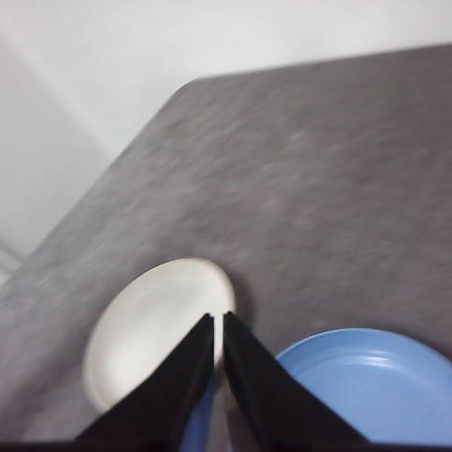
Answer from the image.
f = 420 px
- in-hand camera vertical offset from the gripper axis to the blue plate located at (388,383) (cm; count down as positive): 17.7
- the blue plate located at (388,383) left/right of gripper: right
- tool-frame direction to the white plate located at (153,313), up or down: down
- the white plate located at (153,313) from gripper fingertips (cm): 43.0
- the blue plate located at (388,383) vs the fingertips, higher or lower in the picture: lower
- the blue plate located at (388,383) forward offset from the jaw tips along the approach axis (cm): 17.6
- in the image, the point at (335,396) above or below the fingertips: below
